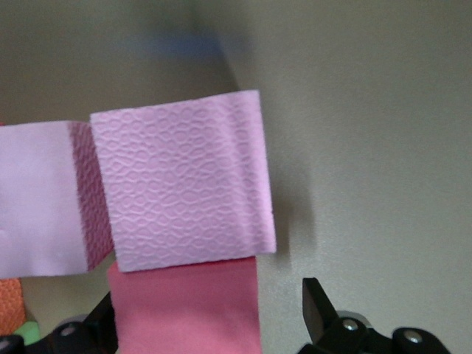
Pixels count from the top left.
gripper tip distance to the pink block at x=184, y=164:
4 in.
gripper translation to the orange block at x=12, y=305:
5 in to the left, 1 in down, 0 in forward.
